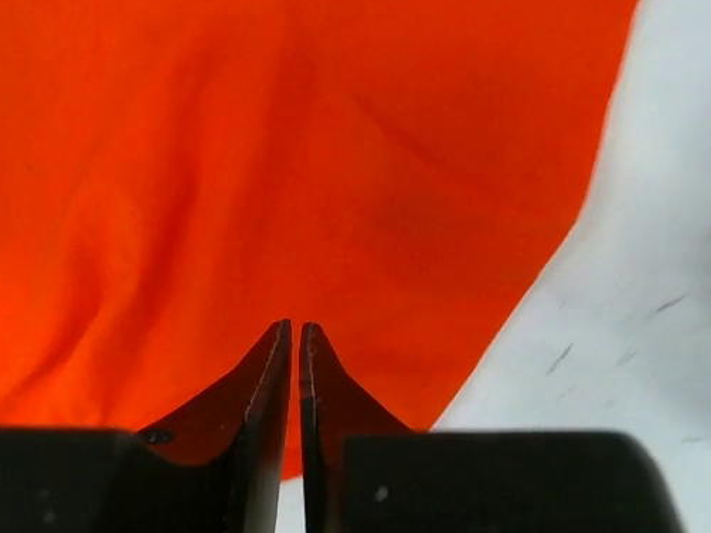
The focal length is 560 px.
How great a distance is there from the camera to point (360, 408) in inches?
3.48

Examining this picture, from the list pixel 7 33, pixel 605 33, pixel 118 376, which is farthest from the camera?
pixel 118 376

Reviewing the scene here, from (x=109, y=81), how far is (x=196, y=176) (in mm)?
51

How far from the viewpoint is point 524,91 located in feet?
0.664

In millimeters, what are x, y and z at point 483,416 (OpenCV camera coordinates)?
(55, 64, 242)

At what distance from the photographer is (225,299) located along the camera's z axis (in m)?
0.235

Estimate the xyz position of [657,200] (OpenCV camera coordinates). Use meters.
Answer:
(0.111, -0.024, 0.209)

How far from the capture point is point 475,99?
20.5 cm

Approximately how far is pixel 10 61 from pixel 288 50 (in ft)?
0.390

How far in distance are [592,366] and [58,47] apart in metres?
0.252

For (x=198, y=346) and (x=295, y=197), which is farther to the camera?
(x=198, y=346)

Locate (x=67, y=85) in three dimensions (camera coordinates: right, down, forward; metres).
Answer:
(-0.118, -0.074, 0.220)

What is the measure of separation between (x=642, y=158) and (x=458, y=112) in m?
0.068

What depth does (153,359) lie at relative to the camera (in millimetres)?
248

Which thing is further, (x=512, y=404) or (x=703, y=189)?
(x=512, y=404)

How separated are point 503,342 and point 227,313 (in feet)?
0.383

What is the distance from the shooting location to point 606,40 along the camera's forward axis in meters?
0.195

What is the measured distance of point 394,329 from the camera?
0.231 m

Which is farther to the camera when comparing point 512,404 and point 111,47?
point 512,404

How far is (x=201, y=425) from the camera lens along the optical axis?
0.078 metres

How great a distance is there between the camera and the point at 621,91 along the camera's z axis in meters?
0.201

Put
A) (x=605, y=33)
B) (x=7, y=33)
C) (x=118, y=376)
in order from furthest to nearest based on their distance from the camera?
1. (x=118, y=376)
2. (x=7, y=33)
3. (x=605, y=33)

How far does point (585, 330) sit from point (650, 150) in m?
0.072
